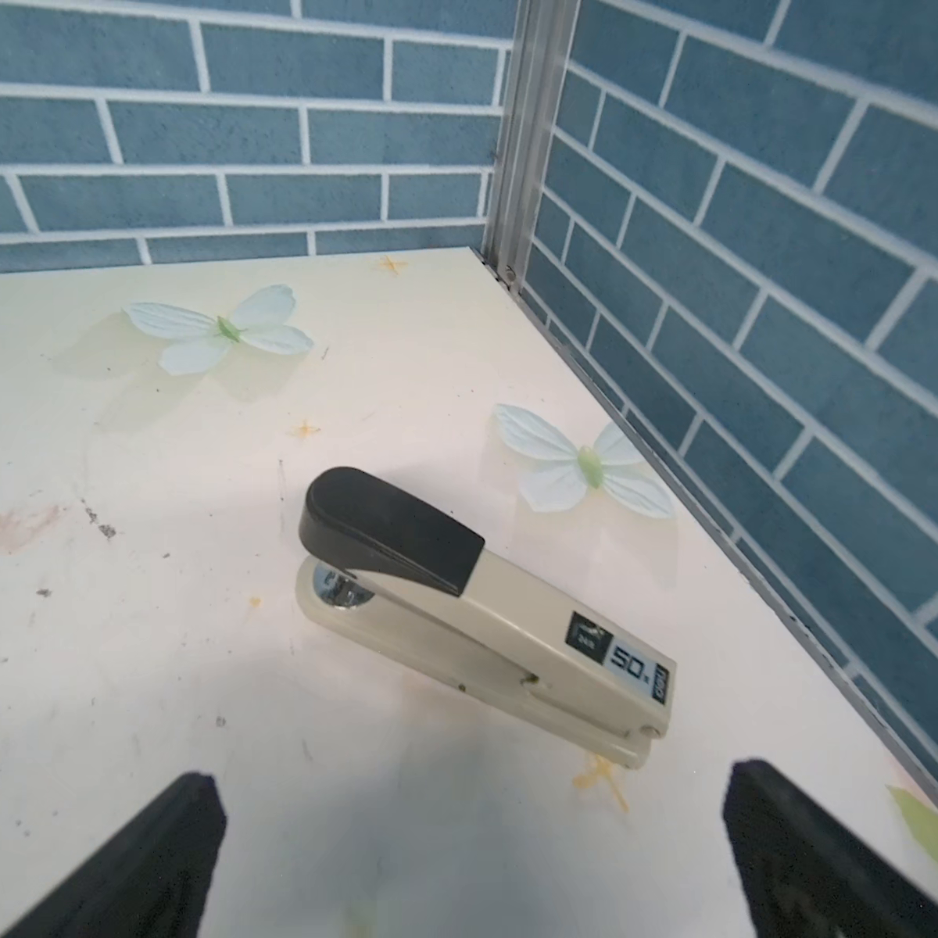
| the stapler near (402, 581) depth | 18.0 cm |
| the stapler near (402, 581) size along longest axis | 14.2 cm |
